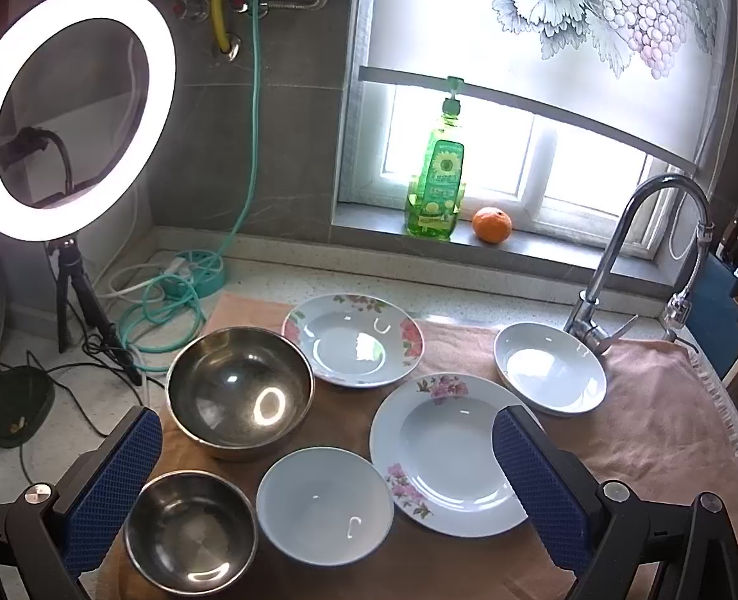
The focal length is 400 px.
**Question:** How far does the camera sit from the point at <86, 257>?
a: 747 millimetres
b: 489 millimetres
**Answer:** b: 489 millimetres

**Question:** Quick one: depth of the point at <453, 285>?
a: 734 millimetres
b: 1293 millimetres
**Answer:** a: 734 millimetres

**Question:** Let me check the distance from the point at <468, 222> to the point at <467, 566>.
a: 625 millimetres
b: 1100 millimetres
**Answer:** a: 625 millimetres

